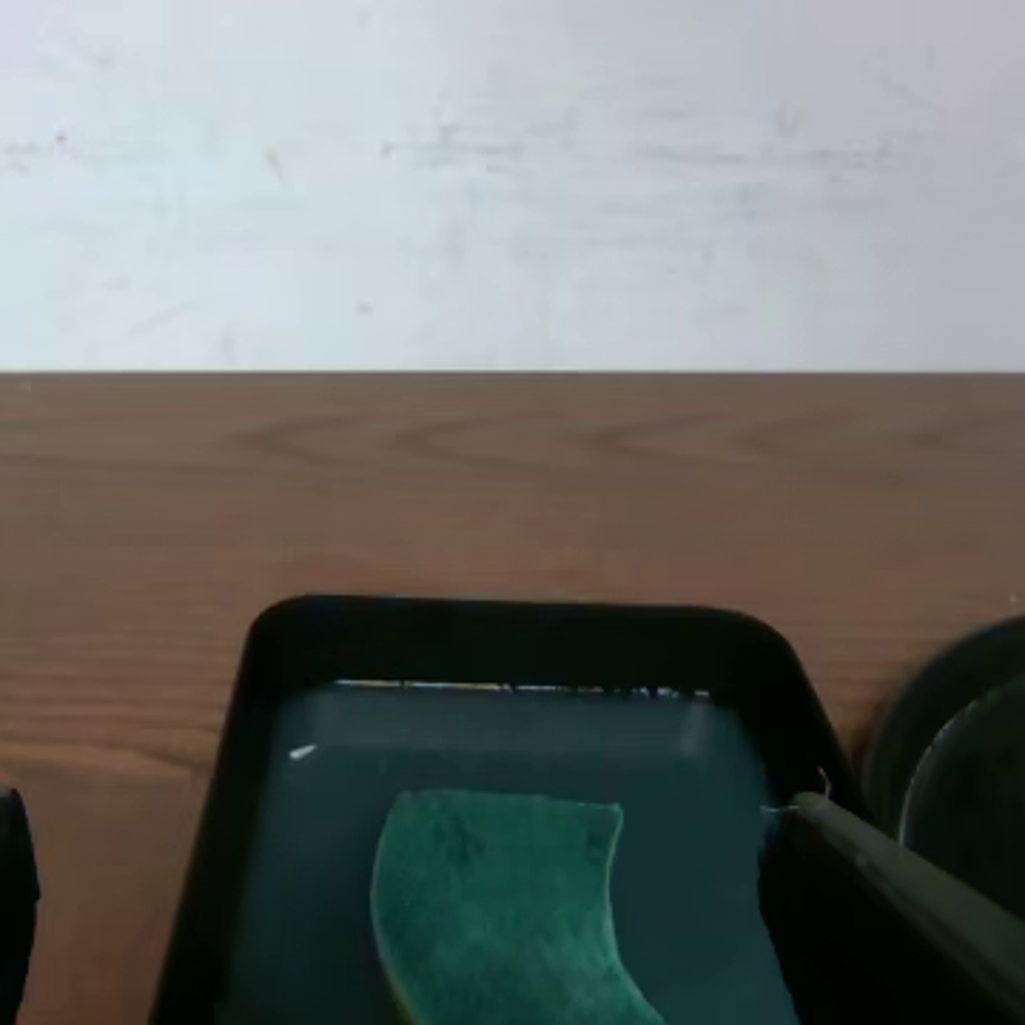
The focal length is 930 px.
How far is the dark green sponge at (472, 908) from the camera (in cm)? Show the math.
True size: about 6.1 cm
Opposite edges: (374, 908), (610, 908)
Size in pixels = 610 - 374 = 236 px
Distance from the camera = focal length * true size / size in pixels = 930 * 6.1 / 236 = 24.0 cm
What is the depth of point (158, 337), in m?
0.595
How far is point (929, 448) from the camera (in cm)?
52.4
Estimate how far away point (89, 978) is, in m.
0.251
